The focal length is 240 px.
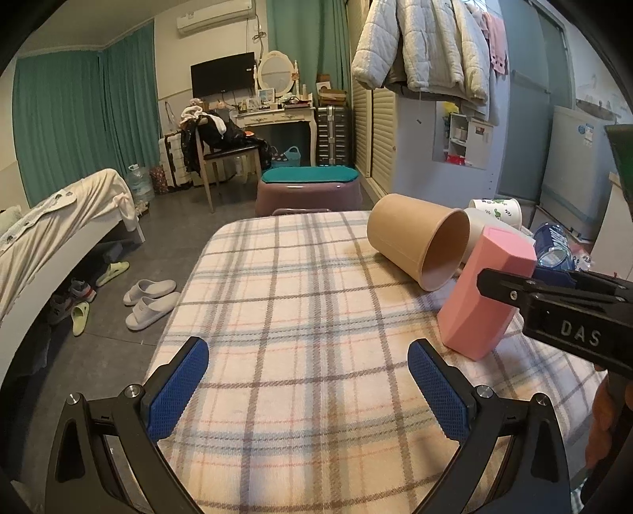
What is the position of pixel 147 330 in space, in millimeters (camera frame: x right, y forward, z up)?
(-660, 830, -249)

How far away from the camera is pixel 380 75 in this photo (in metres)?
0.655

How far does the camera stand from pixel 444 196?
115.4 cm

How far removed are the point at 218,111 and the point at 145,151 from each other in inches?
48.75

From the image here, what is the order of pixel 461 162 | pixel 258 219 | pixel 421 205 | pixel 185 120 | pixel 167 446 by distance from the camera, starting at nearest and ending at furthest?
pixel 167 446
pixel 421 205
pixel 258 219
pixel 461 162
pixel 185 120

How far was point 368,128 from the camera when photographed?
161.3 centimetres

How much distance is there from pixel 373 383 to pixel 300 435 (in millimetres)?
64

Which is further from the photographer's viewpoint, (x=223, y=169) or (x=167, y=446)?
(x=223, y=169)

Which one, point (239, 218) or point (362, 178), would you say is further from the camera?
point (362, 178)

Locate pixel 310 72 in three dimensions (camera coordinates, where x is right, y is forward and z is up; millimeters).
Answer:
(31, 1864, 2016)

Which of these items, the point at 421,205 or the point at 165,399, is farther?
the point at 421,205

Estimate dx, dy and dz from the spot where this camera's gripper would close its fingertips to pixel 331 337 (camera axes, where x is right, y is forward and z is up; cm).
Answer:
(2.0, 6.3, -2.0)

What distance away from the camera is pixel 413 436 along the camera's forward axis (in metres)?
0.120

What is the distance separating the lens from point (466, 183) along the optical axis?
109.3cm

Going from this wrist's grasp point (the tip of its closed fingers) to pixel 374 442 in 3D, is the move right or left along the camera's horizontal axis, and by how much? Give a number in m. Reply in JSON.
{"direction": "right", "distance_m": 0.043}

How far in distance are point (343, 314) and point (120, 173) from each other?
3.741 m

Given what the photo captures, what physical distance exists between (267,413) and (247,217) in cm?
158.0

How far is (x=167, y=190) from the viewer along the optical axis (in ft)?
7.662

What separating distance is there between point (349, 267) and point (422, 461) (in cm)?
20.6

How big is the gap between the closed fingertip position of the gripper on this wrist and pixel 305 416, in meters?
0.063

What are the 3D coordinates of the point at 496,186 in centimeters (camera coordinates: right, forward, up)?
(119.0, 111.7, 53.0)

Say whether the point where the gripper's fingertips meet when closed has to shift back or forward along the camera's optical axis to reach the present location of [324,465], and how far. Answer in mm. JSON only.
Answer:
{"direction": "back", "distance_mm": 19}

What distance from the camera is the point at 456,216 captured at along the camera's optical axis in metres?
0.208

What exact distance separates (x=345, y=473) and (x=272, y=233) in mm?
294

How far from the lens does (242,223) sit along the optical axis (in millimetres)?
369

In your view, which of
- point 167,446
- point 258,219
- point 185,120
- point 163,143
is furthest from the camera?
point 163,143

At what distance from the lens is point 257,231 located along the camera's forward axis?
34.6 centimetres
